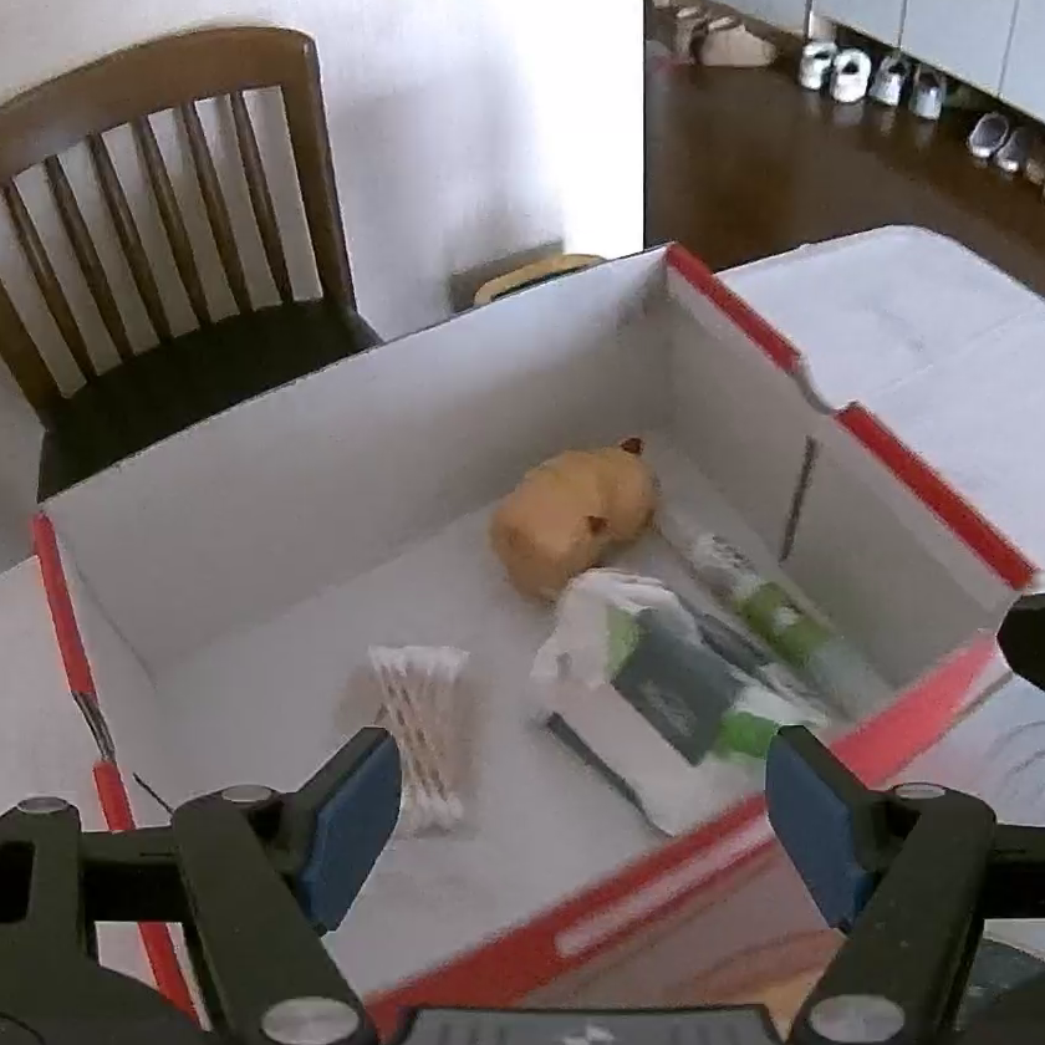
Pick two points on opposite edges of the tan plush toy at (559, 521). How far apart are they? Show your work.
Real size: about 7.4 cm
Edge pixels: (500, 564), (646, 460)
Size in the image = sqrt((646 - 500)^2 + (564 - 460)^2) = 179 px
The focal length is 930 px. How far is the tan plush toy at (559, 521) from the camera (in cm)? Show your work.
Depth = focal length * real size / size in the image = 930 * 7.4 / 179 = 38.4 cm
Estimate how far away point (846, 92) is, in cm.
226.8
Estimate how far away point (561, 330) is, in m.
0.38
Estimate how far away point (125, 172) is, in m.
0.89
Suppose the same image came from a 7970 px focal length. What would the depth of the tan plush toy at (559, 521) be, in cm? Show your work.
Depth = focal length * real size / size in the image = 7970 * 7.4 / 179 = 329.5 cm
